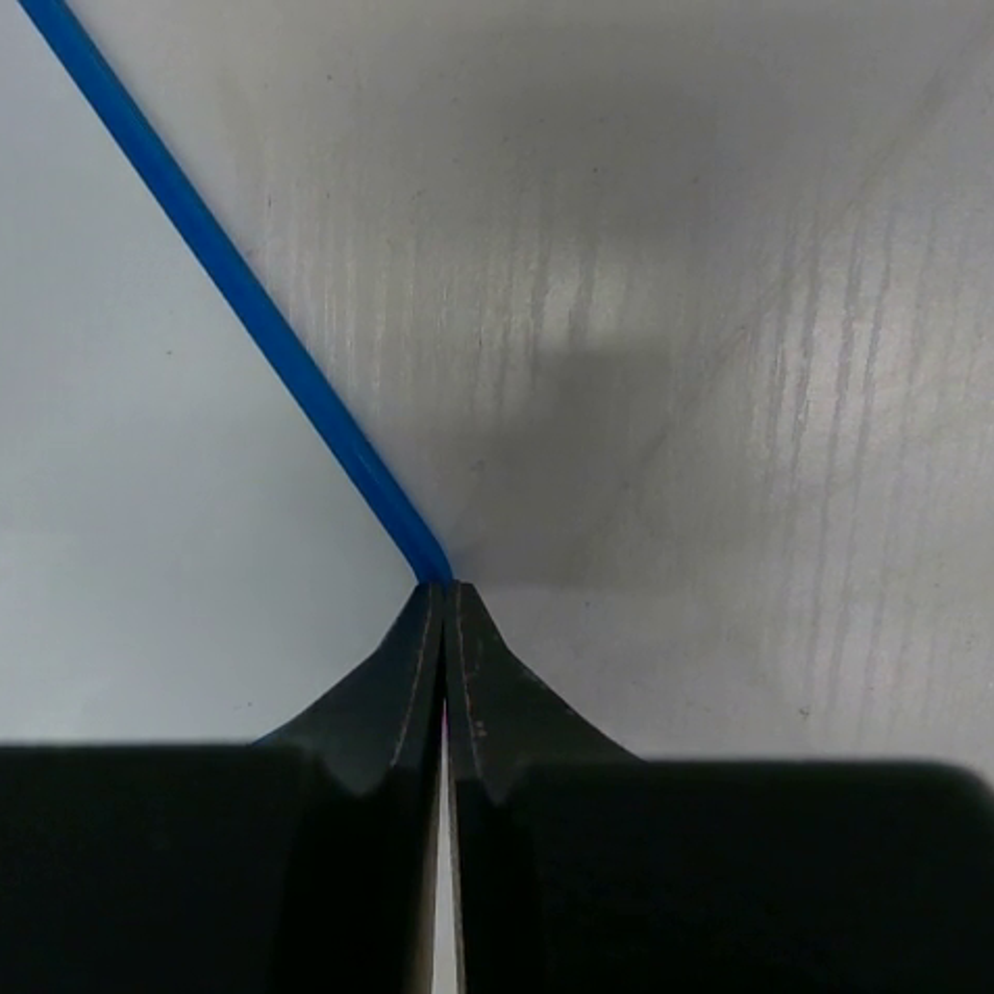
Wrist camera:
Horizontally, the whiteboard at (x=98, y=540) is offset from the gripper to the left.
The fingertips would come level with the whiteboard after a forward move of 2.4 cm.
